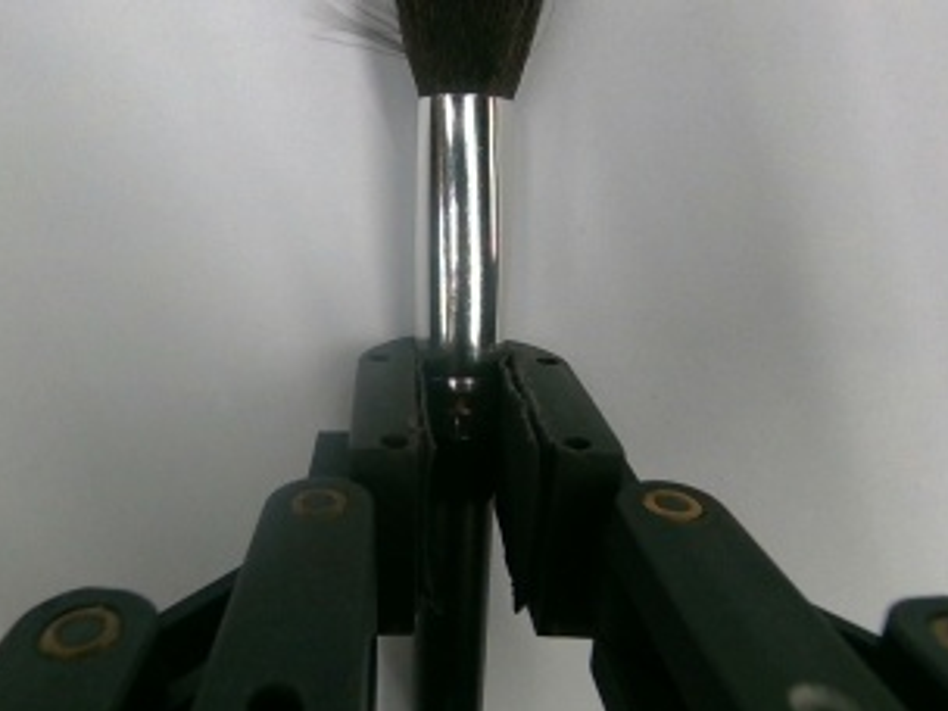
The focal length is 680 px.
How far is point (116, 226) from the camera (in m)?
0.112
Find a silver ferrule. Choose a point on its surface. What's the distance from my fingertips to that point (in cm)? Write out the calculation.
Where the fingertips would meet: at (450, 426), depth: about 11.2 cm
Silver ferrule: at (459, 116), depth: about 8.1 cm
Forward = object depth - fingertip depth = 8.1 - 11.2 = -3.1 cm
Right of the fingertips: about -0.1 cm
Down from the fingertips: about -3.9 cm
Straight-line distance = sqrt(forward^2 + right^2 + down^2) = sqrt((-3.1)^2 + (-0.1)^2 + (-3.9)^2) = 5.0 cm
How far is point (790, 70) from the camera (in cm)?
11.5
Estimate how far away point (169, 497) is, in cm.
12.6
